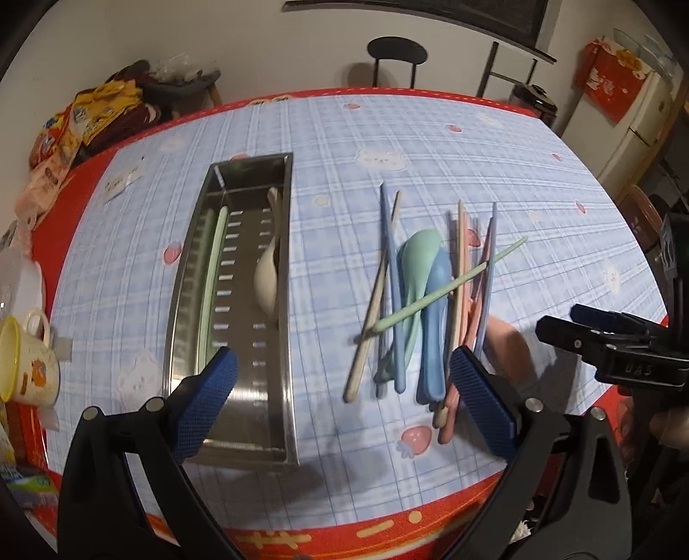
The black chair @ (396, 51) vs the green chopstick @ (213, 275): how much deeper into the scene is the first? Roughly is fine. Reply in plain English. Seen from the camera, the black chair @ (396, 51) lies further off than the green chopstick @ (213, 275) by about 54 cm.
Point (350, 441) — depth? Roughly is fine. Reply in plain English. Point (350, 441) lies at roughly 17 cm from the camera.
Checking: how far is the steel tray @ (262, 359) from my camera right now? Roughly is fine. Reply in plain English. The distance between the camera and the steel tray @ (262, 359) comes out to 20 cm.
what is distance of point (412, 363) to the camera
Roughly is fine. Reply in plain English. Point (412, 363) is at a depth of 20 cm.
closer to camera: point (301, 312) or point (459, 147)? Reply in plain English. The nearer to the camera, of point (301, 312) and point (459, 147), is point (301, 312).
So how far away from us is the cream spoon @ (267, 275) in this picture? Roughly is fine. Reply in plain English. The cream spoon @ (267, 275) has a depth from the camera of 20 cm.
In this picture, how far from the camera is point (526, 283)? Roughly is fine. Reply in plain English. Point (526, 283) sits 24 cm from the camera.
